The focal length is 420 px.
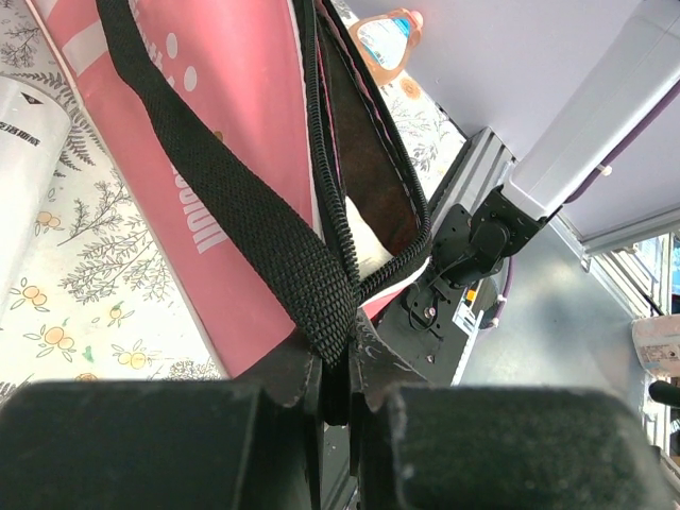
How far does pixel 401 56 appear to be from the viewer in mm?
574

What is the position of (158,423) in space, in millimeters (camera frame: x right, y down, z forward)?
(-15, 13, 33)

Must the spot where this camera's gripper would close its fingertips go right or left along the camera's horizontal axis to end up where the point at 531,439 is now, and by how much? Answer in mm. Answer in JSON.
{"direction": "right", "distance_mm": 16}

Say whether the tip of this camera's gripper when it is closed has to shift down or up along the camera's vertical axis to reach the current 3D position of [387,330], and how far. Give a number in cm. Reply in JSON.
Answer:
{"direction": "down", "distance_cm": 6.2}

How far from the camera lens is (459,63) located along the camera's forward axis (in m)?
0.673

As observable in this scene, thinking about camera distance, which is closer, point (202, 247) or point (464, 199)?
point (202, 247)

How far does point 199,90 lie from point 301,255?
110 millimetres

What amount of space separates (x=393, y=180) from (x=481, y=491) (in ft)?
0.451

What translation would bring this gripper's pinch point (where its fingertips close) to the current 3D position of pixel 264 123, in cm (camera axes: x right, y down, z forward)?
(-2.7, -7.0, 0.5)

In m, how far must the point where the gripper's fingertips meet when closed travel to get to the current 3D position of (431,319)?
0.365

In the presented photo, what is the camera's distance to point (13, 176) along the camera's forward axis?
0.895 feet

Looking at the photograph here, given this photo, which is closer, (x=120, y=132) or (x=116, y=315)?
(x=120, y=132)

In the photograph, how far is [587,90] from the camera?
13.28 inches

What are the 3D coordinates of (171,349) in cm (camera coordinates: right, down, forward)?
(-14.1, 7.5, 34.2)

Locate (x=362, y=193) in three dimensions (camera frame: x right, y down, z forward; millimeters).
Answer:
(8, -25, 161)

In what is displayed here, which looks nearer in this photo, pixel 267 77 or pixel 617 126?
pixel 267 77

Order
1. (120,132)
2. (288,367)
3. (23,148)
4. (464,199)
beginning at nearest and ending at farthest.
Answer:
(288,367) → (120,132) → (23,148) → (464,199)

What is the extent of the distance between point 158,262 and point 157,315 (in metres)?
0.046

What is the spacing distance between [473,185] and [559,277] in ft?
0.726

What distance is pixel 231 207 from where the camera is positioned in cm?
12.1

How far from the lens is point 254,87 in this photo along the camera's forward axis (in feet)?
0.527

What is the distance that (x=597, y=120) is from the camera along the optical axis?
0.339 m

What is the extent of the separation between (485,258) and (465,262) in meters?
0.034

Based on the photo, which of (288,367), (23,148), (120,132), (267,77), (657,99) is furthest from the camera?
(657,99)

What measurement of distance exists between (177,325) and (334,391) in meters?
0.289

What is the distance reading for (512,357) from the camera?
56.4 cm

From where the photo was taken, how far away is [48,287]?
12.22 inches
